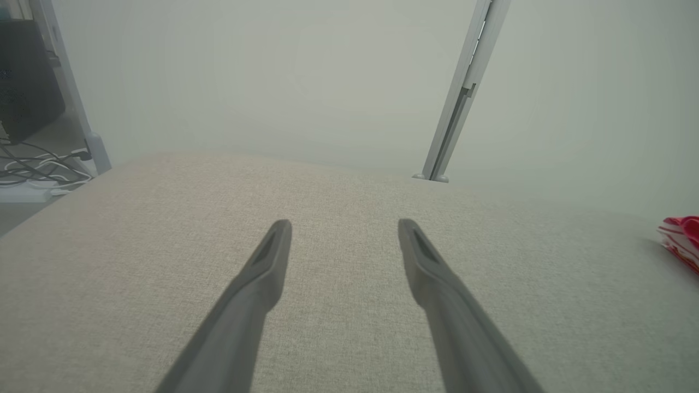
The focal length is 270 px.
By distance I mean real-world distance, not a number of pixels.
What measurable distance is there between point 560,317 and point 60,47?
3.348 feet

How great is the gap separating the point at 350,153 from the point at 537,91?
0.492 metres

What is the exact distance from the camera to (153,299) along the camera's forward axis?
0.215 m

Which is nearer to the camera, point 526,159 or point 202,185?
point 202,185

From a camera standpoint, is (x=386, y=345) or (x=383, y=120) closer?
(x=386, y=345)

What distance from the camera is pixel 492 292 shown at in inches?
10.27

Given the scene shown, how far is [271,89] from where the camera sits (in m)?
0.661

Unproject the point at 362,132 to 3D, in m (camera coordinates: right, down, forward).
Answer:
(0.041, -0.150, 0.720)

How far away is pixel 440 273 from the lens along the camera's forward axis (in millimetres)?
78

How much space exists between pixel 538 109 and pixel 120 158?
1153mm

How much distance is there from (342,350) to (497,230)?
0.263m

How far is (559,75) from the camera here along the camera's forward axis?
2.070 ft

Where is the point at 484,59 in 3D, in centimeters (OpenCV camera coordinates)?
(31.4, -29.6, 61.0)

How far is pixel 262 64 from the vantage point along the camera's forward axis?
0.630 metres

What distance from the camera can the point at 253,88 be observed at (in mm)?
660

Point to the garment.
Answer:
(682, 240)

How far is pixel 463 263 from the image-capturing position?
0.952 ft

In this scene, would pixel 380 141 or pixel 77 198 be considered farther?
pixel 380 141
